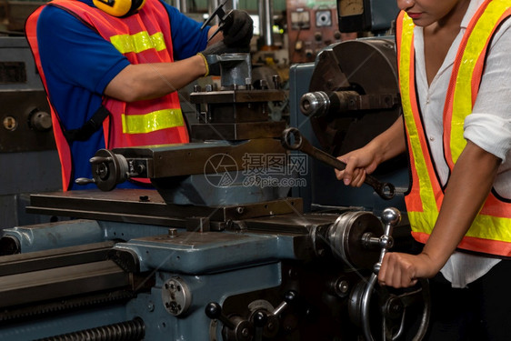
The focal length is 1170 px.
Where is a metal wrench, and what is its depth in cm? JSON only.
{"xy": [331, 160], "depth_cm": 269.2}
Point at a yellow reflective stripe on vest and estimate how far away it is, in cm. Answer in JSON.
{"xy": [414, 134], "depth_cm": 258.7}
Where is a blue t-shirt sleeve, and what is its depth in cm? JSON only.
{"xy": [72, 48], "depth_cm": 342.6}
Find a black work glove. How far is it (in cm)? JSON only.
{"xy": [217, 52], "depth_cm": 335.2}
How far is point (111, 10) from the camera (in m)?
3.468
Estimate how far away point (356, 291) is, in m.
2.724
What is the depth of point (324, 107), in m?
2.967
